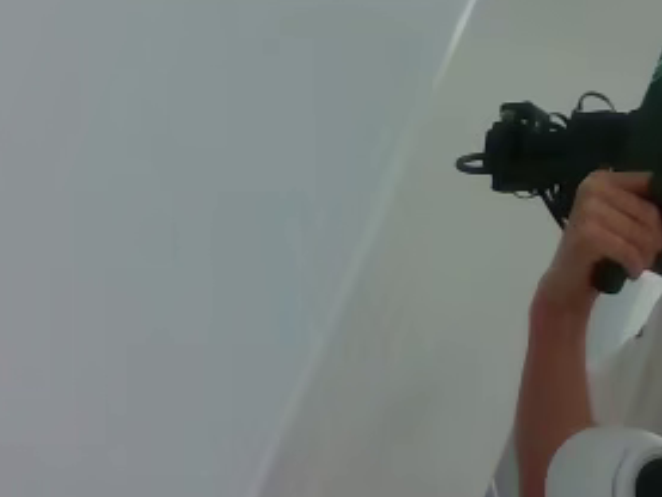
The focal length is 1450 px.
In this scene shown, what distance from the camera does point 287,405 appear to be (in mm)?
760

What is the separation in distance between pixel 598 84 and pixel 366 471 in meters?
0.555

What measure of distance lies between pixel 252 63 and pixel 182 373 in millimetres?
167

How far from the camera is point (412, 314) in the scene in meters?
1.729

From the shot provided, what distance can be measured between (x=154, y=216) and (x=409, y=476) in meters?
1.009

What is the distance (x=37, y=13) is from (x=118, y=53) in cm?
4.6

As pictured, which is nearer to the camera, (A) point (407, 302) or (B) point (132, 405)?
(B) point (132, 405)

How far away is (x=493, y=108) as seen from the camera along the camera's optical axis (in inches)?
69.80

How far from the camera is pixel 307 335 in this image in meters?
0.764

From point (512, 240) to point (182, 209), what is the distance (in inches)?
41.02

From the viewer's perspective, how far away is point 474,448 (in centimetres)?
172.4

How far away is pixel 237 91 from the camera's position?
0.770m

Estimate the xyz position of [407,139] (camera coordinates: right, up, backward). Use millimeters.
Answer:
(41, 59, -783)

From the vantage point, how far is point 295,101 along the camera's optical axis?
30.51 inches

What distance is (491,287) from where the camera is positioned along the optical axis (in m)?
1.748

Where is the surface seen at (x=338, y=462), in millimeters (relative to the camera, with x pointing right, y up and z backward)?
(9, -246, -1697)

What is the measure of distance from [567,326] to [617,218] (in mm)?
82

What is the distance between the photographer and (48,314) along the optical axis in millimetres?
744

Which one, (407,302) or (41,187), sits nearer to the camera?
(41,187)

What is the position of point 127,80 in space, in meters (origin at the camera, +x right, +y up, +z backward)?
(-0.106, 0.088, -0.762)

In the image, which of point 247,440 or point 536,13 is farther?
point 536,13
